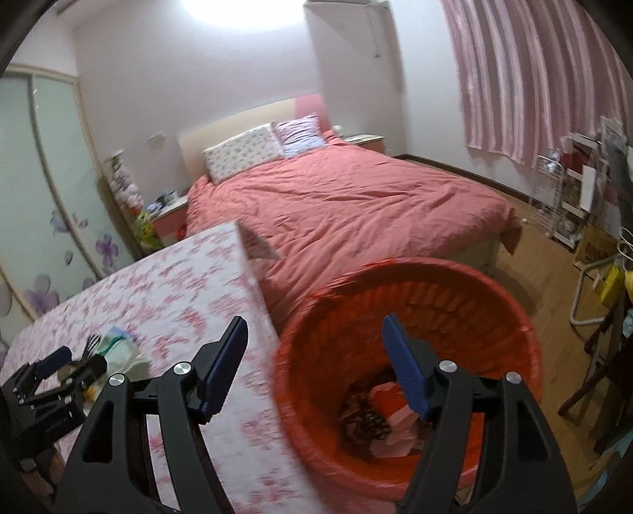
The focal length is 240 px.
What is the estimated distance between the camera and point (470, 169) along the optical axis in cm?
210.3

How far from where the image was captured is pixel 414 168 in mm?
1277

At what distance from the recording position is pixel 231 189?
1640 mm

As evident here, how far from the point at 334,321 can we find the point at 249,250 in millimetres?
344

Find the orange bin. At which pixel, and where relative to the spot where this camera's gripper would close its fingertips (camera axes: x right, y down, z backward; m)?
(495, 301), offset (0.202, 0.014, -0.092)

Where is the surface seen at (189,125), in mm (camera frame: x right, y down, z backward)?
(-1184, -1226, -1809)

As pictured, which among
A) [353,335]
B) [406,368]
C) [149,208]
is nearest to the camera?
[406,368]

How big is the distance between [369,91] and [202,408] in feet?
9.98

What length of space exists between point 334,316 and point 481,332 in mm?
194

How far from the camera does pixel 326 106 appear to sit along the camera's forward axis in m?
2.23

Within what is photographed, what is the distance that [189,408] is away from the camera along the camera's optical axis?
5.6 centimetres

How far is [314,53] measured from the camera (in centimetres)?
188.1

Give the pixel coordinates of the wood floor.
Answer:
(554,285)

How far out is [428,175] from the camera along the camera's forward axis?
1.16 meters

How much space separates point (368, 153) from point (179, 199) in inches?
66.25

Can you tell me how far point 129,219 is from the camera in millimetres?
1834

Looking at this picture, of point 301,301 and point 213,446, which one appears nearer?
point 213,446

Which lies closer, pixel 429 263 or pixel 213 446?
pixel 213 446

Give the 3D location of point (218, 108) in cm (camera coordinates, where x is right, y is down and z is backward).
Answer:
(-92.0, -138.8, -184.6)
